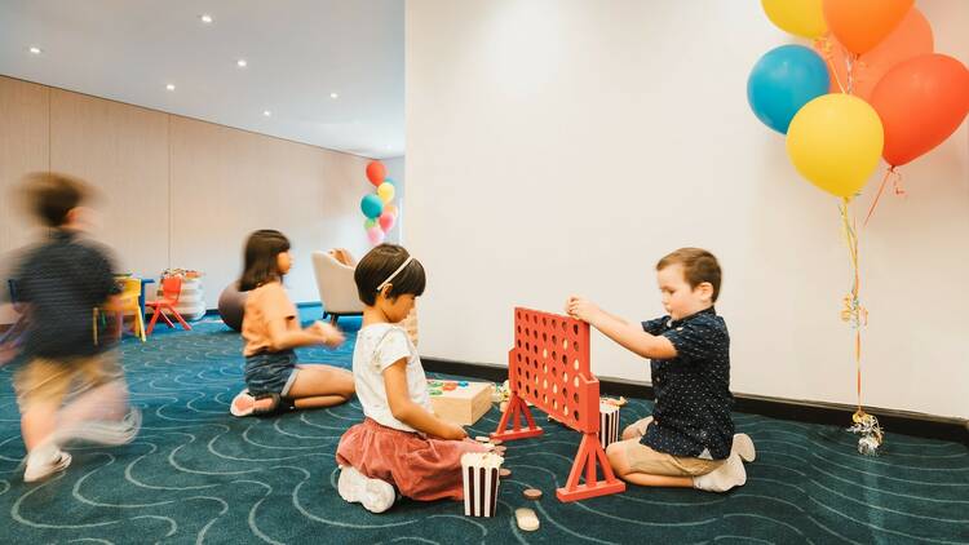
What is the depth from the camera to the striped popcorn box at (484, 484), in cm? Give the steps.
Edge pixels: (485, 451), (485, 517)
True size across the view ≈ 19.7 cm
Size in pixels = 517 − 451 = 66 px
Focal length ≈ 540 px
Distance from the camera = focal length × true size ÷ size in pixels = 540 × 19.7 ÷ 66 = 161.2 cm
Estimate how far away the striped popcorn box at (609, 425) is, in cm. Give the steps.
Edge pixels: (604, 401), (604, 448)
True size across the view ≈ 19.3 cm
Size in pixels = 448 − 401 = 47 px
Distance from the camera = focal length × true size ÷ size in pixels = 540 × 19.3 ÷ 47 = 221.7 cm
